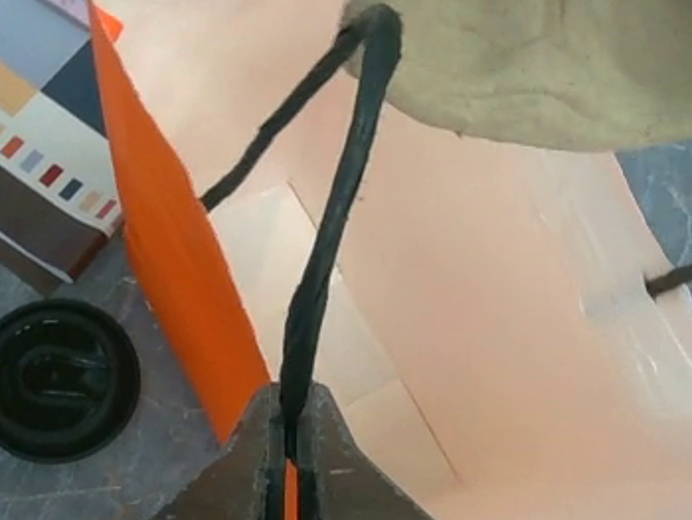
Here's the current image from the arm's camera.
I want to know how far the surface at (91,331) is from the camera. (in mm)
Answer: 409 millimetres
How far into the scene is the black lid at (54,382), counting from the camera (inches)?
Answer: 16 inches
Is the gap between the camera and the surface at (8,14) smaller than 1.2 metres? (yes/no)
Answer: yes
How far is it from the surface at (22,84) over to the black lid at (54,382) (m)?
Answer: 0.18 metres
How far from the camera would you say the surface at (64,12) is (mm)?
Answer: 472 millimetres
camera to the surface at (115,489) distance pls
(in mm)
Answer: 406 millimetres
